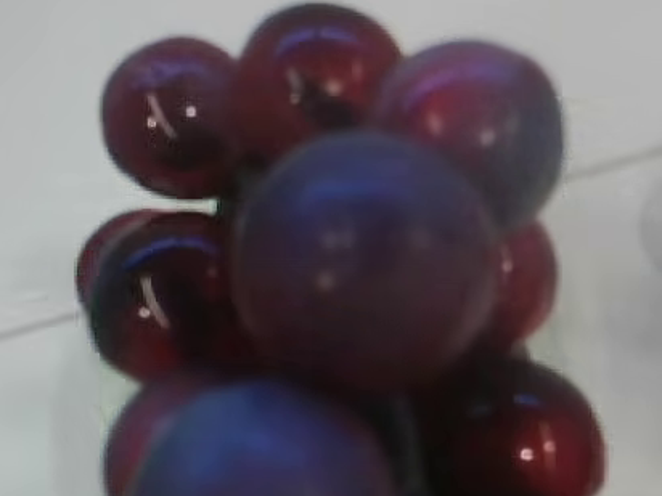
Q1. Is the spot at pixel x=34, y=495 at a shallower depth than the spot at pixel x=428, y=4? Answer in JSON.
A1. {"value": true}

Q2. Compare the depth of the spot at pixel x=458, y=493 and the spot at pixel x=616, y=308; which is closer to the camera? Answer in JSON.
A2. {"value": "spot at pixel x=458, y=493"}

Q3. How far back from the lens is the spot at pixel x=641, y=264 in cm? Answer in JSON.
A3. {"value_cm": 44.1}

